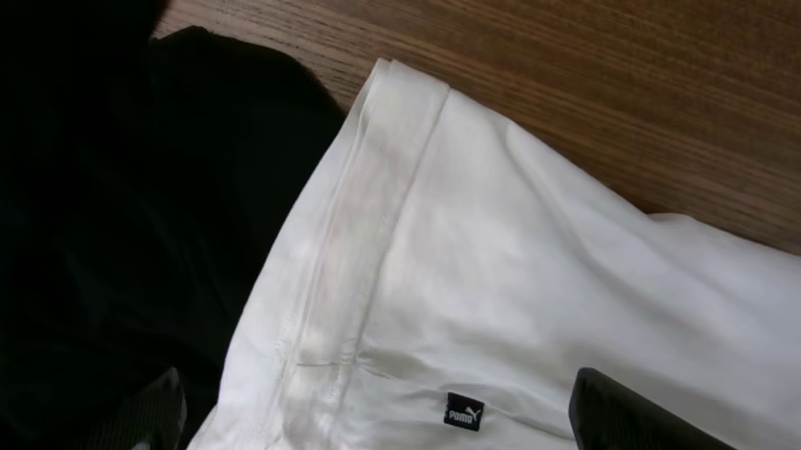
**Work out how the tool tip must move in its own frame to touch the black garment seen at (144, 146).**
The fingertips will meet the black garment seen at (144, 146) after a gripper-frame move of 9.1 centimetres left, 3.1 centimetres up and 9.3 centimetres forward.

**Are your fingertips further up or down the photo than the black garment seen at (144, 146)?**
The fingertips are further down in the photo.

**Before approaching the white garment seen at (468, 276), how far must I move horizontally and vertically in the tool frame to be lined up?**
Aligning the claw with the white garment seen at (468, 276) in gripper coordinates takes 3.9 centimetres right and 2.7 centimetres down.

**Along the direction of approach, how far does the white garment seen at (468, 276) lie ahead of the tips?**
The remaining forward travel before the fingers are even with the white garment seen at (468, 276) is 9.2 centimetres.

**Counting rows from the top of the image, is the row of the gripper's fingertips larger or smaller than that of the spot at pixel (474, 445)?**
The row number is smaller for the gripper's fingertips.

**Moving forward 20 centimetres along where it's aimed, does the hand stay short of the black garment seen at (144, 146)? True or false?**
False.

